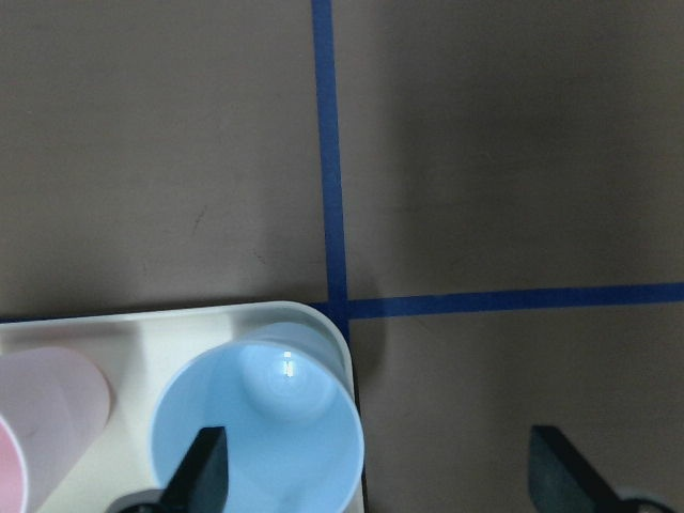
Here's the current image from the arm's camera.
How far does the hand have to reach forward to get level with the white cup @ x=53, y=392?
Looks like 0.050 meters.
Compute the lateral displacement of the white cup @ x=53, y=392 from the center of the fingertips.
From here, 0.137 meters to the left.
